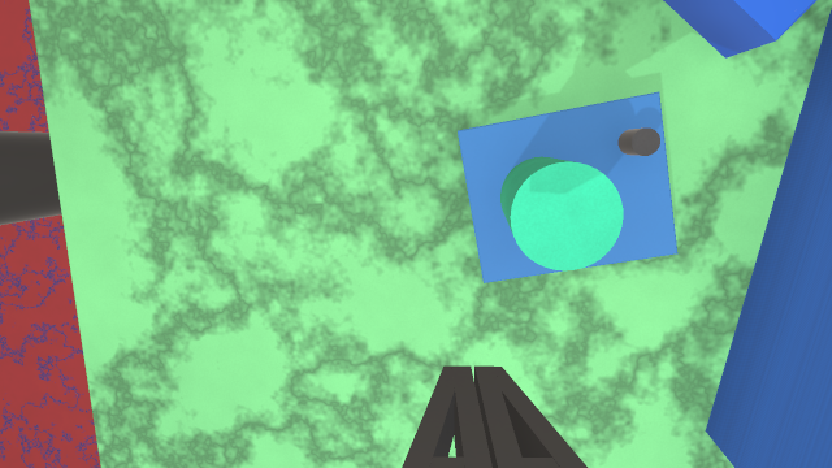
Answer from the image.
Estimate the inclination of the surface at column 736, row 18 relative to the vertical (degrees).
0

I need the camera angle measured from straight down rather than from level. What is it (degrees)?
12

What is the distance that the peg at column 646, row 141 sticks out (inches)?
0.7

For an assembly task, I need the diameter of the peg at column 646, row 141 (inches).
0.4

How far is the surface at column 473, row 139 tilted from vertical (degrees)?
90

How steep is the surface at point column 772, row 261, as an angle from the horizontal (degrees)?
90

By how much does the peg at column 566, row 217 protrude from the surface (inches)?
2.4

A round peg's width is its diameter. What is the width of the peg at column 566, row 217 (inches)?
1.3

